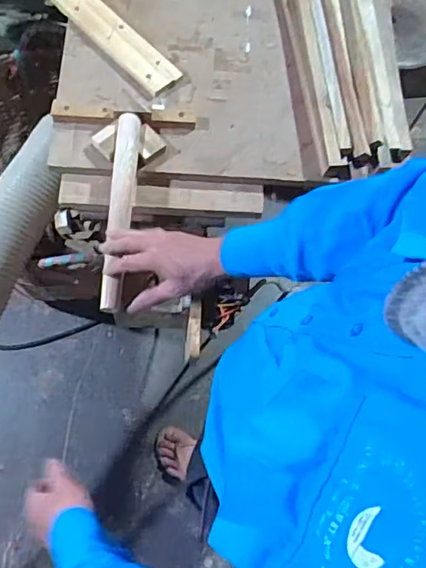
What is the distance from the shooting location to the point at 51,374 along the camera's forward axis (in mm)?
1565

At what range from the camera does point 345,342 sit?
36.8cm

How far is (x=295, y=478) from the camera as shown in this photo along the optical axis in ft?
0.992

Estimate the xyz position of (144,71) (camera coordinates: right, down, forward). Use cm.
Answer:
(-12.2, -37.7, 90.4)

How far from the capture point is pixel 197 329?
40.75 inches

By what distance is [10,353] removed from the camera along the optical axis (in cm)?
157.3

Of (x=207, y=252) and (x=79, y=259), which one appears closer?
(x=207, y=252)

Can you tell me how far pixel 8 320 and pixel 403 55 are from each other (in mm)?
1386

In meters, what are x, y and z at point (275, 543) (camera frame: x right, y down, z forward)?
(0.033, 0.140, 0.297)

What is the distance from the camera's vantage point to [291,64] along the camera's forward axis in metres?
0.962

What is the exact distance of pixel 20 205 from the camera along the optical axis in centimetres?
105.6

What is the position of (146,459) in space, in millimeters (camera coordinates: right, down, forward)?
(-192, 498, 1526)

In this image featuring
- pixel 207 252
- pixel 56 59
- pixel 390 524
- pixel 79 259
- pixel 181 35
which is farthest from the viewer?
pixel 56 59

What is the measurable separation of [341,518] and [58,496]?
0.531m

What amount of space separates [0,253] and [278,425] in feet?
2.793

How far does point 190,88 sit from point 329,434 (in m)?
0.763

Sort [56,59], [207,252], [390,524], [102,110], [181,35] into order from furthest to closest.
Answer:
1. [56,59]
2. [181,35]
3. [102,110]
4. [207,252]
5. [390,524]

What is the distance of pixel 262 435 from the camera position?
1.025 feet

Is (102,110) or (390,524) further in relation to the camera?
(102,110)

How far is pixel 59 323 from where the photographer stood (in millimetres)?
1629

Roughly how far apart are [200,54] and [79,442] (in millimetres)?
1100

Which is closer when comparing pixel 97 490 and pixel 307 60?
pixel 307 60

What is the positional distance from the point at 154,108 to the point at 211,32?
0.220m
